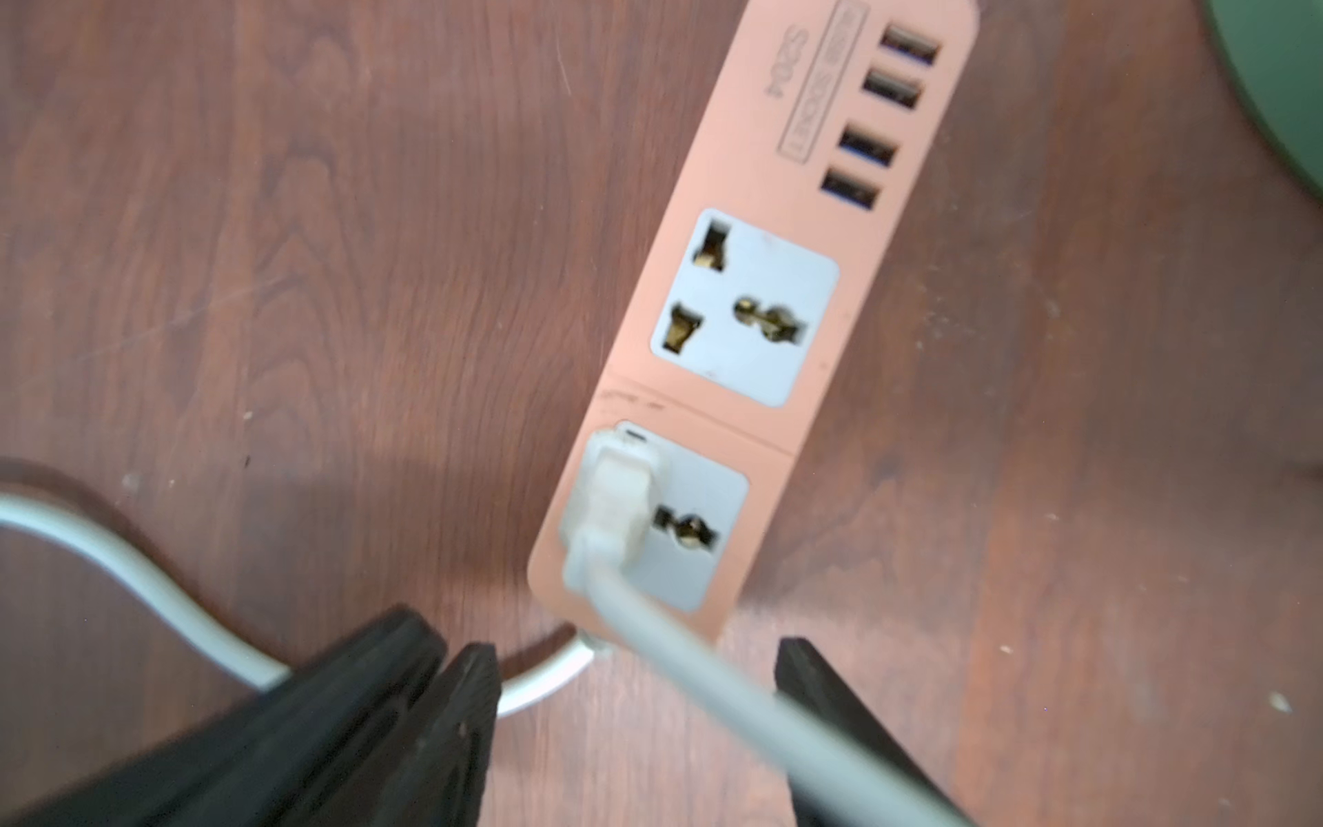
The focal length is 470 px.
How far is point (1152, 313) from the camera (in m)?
0.135
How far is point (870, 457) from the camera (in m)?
0.140
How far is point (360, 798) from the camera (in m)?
0.062
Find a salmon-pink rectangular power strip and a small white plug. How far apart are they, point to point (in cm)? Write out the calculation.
Salmon-pink rectangular power strip: at (838, 78), depth ≈ 9.8 cm
Small white plug: at (622, 518), depth ≈ 9.3 cm
Gap in the image plane ≈ 9.7 cm
Depth gap = 9.8 - 9.3 = 0.5 cm
Total distance = sqrt(gap in the image plane^2 + depth gap^2) = sqrt(9.7^2 + 0.5^2) = 9.7 cm
